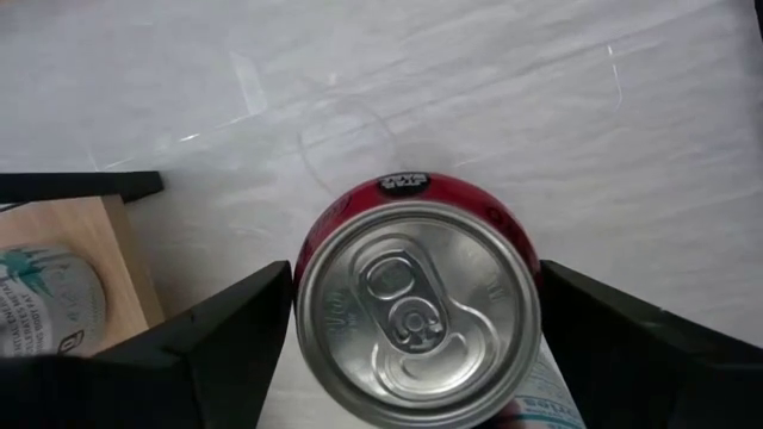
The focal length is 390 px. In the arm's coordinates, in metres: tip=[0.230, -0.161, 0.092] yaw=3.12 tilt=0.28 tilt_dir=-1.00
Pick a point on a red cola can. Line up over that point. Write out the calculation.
Red cola can: at (417, 269)
Where the gripper would land: (418, 280)
Offset right in the picture ≈ 0.001 m
Offset up in the picture ≈ 0.010 m
Picture right, in the arm's axes = (cos(yaw), sin(yaw)) = (cos(3.12), sin(3.12)) = (-1.000, 0.022)
Picture up, in the arm's axes = (-sin(yaw), cos(yaw)) = (-0.022, -1.000)
Move = offset right * picture right + offset up * picture up = 0.001 * (-1.000, 0.022) + 0.010 * (-0.022, -1.000) = (-0.001, -0.010) m
New position = tip + move = (0.230, -0.161) + (-0.001, -0.010) = (0.229, -0.171) m
Distance to move = sqrt((-0.001)^2 + (-0.010)^2) = 0.010 m
Lined up to begin with (within 0.02 m)? 0.010 < 0.02, so yes
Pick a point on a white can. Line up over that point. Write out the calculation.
White can: at (51, 291)
Where the gripper would land: (418, 280)
Offset right in the picture ≈ -0.147 m
Offset up in the picture ≈ -0.018 m
Picture right, in the arm's axes = (cos(yaw), sin(yaw)) = (cos(3.12), sin(3.12)) = (-1.000, 0.022)
Picture up, in the arm's axes = (-sin(yaw), cos(yaw)) = (-0.022, -1.000)
Move = offset right * picture right + offset up * picture up = -0.147 * (-1.000, 0.022) + (-0.018) * (-0.022, -1.000) = (0.147, 0.015) m
New position = tip + move = (0.230, -0.161) + (0.147, 0.015) = (0.377, -0.146) m
Distance to move = sqrt(0.147^2 + 0.015^2) = 0.148 m
Lined up to begin with (within 0.02 m)? 0.148 >= 0.02, so no
